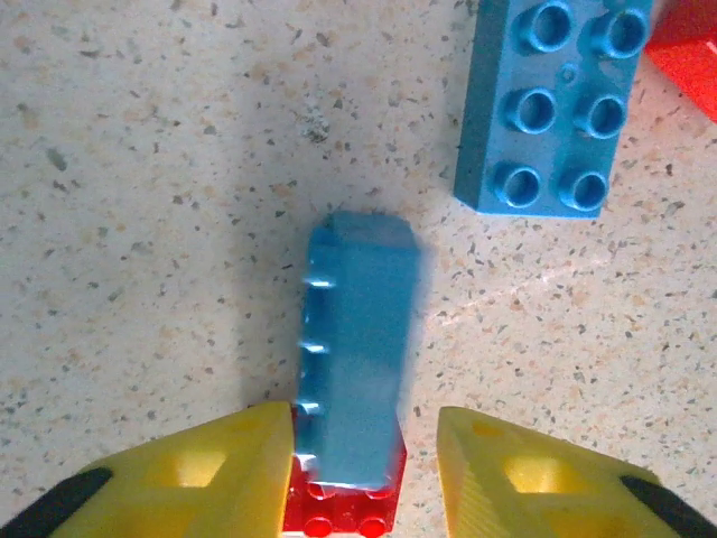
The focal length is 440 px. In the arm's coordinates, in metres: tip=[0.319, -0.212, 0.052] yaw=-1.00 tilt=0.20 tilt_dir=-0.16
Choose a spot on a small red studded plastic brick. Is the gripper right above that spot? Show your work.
Small red studded plastic brick: pixel (319, 510)
Going straight down, the gripper lands at: (361, 411)
Offset right in the picture ≈ -0.009 m
Offset up in the picture ≈ -0.046 m
Picture right, in the arm's axes = (cos(yaw), sin(yaw)) = (cos(-1.00), sin(-1.00)) = (0.540, -0.841)
Picture up, in the arm's axes = (-sin(yaw), cos(yaw)) = (0.841, 0.540)
Move = offset right * picture right + offset up * picture up = -0.009 * (0.540, -0.841) + (-0.046) * (0.841, 0.540) = (-0.044, -0.017) m
Goal = tip + move = (0.319, -0.212) + (-0.044, -0.017) = (0.275, -0.229) m
Distance to move = sqrt((-0.044)^2 + (-0.017)^2) = 0.047 m
Lined up (within 0.02 m)? 0.047 >= 0.02, so no
